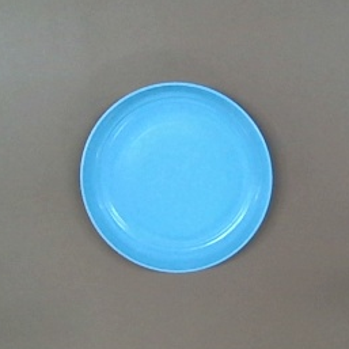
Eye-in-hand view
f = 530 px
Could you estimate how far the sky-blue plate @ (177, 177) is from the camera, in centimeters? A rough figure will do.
approx. 56 cm
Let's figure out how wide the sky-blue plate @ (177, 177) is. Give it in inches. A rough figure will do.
approx. 8 in
